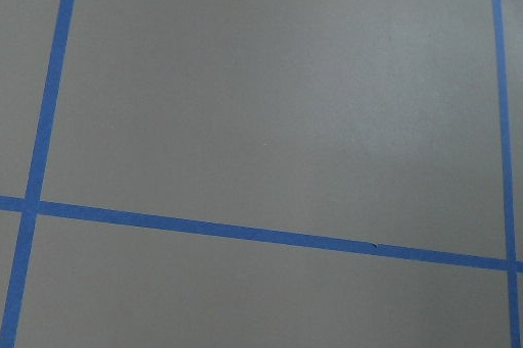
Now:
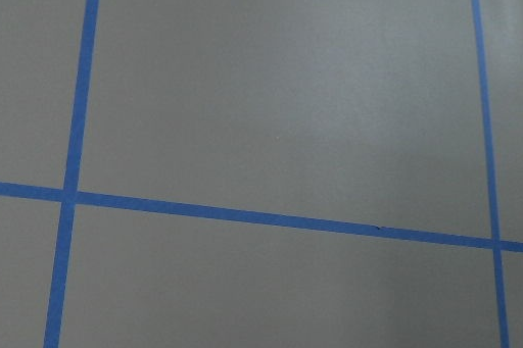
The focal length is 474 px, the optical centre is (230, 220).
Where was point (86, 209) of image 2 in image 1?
[49, 220]
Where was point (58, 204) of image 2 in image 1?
[18, 215]
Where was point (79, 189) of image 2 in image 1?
[42, 198]
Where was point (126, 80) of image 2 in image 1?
[98, 81]
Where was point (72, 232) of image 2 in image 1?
[31, 244]
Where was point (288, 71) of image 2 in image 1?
[279, 73]
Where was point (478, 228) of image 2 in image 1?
[491, 247]
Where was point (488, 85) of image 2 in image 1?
[508, 88]
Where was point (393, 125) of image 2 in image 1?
[396, 131]
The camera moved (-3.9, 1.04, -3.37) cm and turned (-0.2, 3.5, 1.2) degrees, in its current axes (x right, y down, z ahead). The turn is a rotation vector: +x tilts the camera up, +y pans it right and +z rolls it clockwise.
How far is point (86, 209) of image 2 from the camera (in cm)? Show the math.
Match in image 1: (49, 220)
Lens distortion: small
With the camera's turn undone = (49, 220) rotated by (0.2, -3.5, -1.2) degrees = (15, 223)
Parallax in x = 15 - 86 = -71 px
Pixels from centre = 15 - 230 = -215 px
Depth = (focal length * move right - pixels from centre * move ahead) / parallax = (474 * (-3.9) - (-215) * (-3.37)) / (-71) = (-1848.6 - 724.55) / (-71) = -2573.15 / (-71) = 36.2 cm
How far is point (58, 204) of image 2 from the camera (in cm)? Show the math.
Match in image 1: (18, 215)
Lens distortion: small
With the camera's turn undone = (18, 215) rotated by (0.2, -3.5, -1.2) degrees = (-18, 218)
Parallax in x = -18 - 58 = -76 px
Pixels from centre = -18 - 230 = -248 px
Depth = (focal length * move right - pixels from centre * move ahead) / parallax = (474 * (-3.9) - (-248) * (-3.37)) / (-76) = (-1848.6 - 835.76) / (-76) = -2684.36 / (-76) = 35.3 cm
